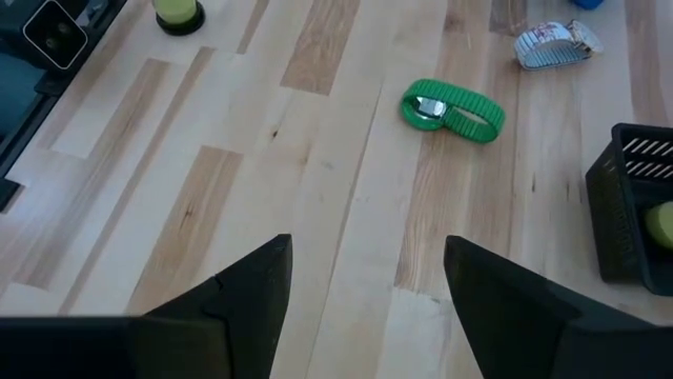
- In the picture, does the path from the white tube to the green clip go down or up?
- Down.
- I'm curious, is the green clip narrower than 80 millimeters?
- Yes.
